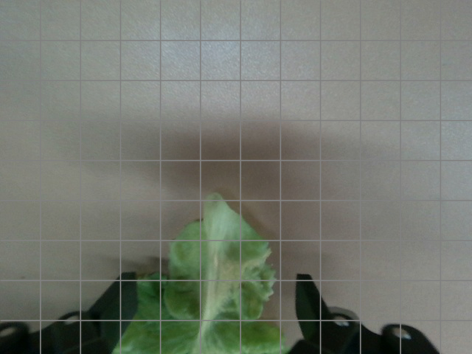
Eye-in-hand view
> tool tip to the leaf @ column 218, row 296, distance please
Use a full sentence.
From the end effector fingertips to the leaf @ column 218, row 296 it is 1.4cm.
